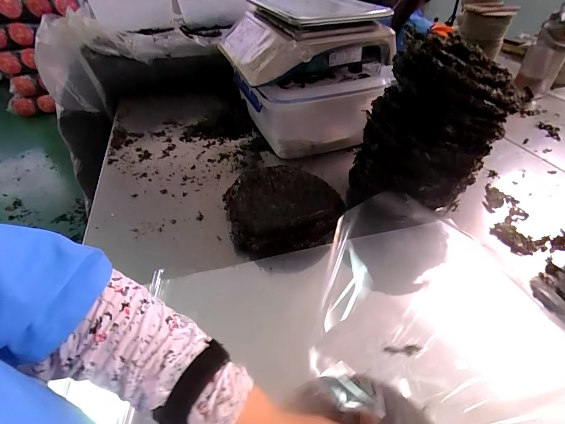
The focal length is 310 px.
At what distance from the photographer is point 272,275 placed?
49.3cm

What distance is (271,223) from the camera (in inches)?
19.85

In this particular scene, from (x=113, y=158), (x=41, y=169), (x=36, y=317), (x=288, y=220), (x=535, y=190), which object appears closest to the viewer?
(x=36, y=317)

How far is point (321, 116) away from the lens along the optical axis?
0.696m

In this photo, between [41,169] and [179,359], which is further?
[41,169]

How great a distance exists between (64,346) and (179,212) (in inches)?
15.69

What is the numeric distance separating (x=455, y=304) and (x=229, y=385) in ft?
1.334

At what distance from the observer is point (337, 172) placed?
770 millimetres

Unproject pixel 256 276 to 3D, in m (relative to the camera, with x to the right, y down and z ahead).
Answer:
(-0.042, 0.104, 0.491)

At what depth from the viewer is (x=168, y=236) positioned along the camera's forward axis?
56.6 centimetres

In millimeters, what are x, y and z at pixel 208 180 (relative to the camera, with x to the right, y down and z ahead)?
(-170, -71, 700)

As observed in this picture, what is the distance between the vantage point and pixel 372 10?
67.9 cm

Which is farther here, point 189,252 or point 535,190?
point 535,190

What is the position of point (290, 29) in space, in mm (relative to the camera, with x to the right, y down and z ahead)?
(17, -382, 640)

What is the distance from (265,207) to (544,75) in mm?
1097

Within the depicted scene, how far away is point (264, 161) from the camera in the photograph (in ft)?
2.512

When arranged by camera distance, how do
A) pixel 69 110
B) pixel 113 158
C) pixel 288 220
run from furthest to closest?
1. pixel 69 110
2. pixel 113 158
3. pixel 288 220

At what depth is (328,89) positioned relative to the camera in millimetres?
681

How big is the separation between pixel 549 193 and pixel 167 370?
0.780m

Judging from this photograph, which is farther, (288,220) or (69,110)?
(69,110)

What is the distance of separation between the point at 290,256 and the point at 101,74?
985 mm

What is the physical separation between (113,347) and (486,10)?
1.365 meters

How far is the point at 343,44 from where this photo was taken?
26.15 inches
